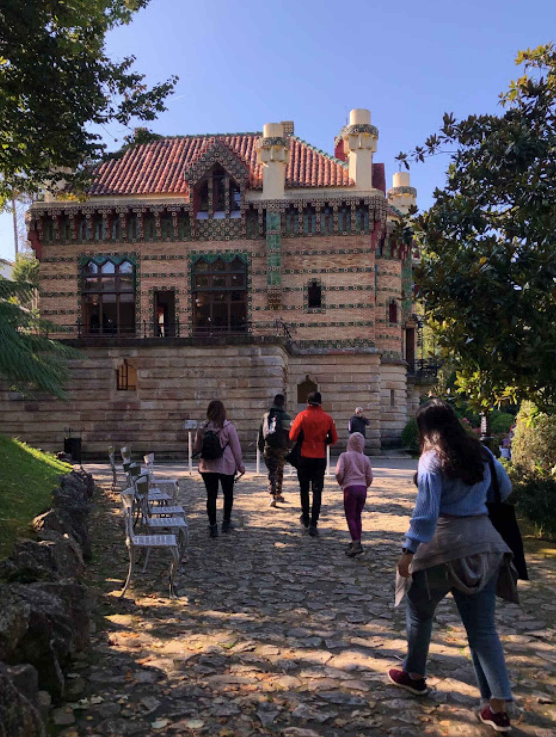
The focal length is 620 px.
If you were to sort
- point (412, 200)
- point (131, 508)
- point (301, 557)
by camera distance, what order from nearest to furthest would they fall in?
point (131, 508), point (301, 557), point (412, 200)

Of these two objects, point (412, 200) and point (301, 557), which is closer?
point (301, 557)

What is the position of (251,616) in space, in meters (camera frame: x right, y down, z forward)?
(-0.24, 2.26, 5.61)

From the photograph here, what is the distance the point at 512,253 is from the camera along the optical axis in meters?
8.32

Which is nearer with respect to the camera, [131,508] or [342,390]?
[131,508]

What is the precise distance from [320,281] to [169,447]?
981 cm

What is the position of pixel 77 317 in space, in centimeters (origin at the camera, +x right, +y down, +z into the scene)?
(-890, -227, 2737)

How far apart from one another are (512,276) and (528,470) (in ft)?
14.6

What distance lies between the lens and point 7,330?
6771mm

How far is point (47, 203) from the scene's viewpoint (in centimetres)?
2721

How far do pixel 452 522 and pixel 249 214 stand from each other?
82.4ft

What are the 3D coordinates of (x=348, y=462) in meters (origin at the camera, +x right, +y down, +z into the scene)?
(0.88, 1.18, 7.80)

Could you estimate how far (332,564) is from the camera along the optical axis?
743 cm

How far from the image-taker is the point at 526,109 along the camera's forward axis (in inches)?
381

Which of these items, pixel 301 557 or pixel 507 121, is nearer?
pixel 301 557

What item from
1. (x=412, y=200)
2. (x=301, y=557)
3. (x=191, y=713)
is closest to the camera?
(x=191, y=713)

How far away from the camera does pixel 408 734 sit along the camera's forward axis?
3552 millimetres

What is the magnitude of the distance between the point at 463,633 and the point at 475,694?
123 cm

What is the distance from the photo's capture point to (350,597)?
243 inches

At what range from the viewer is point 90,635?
4.98 metres

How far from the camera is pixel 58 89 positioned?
32.7ft

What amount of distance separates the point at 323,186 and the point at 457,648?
24852 millimetres

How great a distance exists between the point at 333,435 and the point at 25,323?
5.82 metres
